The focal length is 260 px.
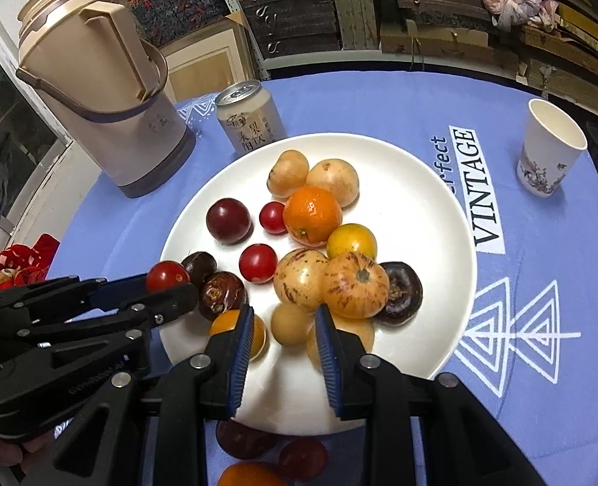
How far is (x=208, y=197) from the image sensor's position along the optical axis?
0.835 feet

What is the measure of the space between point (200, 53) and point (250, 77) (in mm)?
294

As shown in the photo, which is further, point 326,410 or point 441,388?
point 326,410

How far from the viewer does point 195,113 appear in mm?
423

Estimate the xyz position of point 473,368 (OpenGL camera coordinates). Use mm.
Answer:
(128, -89, -143)

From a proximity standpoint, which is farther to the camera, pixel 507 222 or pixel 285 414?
pixel 507 222

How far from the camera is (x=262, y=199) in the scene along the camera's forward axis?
26.0cm

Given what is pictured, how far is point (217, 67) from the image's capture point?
3.283 feet

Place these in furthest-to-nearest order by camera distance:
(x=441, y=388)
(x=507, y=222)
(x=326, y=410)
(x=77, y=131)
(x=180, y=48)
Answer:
(x=180, y=48) > (x=77, y=131) > (x=507, y=222) > (x=326, y=410) > (x=441, y=388)

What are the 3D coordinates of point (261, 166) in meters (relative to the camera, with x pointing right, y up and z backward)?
(-0.039, 0.080, -0.266)

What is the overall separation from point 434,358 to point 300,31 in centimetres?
126.5

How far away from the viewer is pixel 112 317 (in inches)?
3.61

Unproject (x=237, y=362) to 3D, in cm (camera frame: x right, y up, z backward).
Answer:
(-2.0, -4.1, -8.1)

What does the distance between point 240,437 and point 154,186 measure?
0.351 m

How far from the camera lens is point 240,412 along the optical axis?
0.454 feet

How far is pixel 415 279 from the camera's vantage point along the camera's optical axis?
0.161m

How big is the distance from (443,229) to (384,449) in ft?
0.578

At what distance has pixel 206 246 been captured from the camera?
0.801ft

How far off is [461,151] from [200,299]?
0.304 metres

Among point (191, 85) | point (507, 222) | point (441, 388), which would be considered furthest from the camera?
point (191, 85)

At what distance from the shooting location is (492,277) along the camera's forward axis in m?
0.171

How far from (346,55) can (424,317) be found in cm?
118.3
